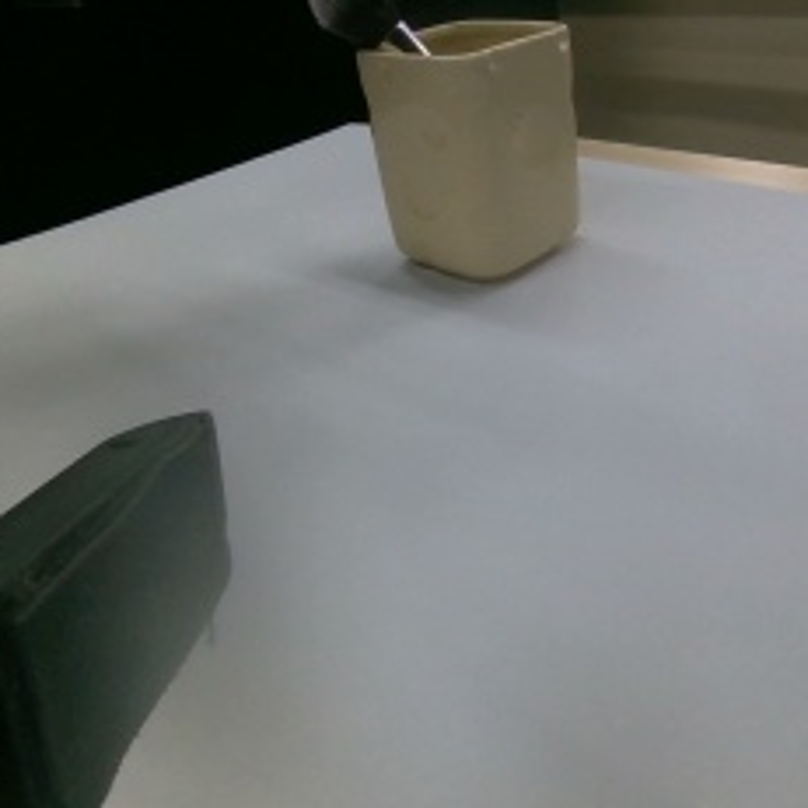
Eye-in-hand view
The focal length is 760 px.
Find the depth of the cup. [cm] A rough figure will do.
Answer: around 34 centimetres
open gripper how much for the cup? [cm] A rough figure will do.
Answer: around 10 centimetres
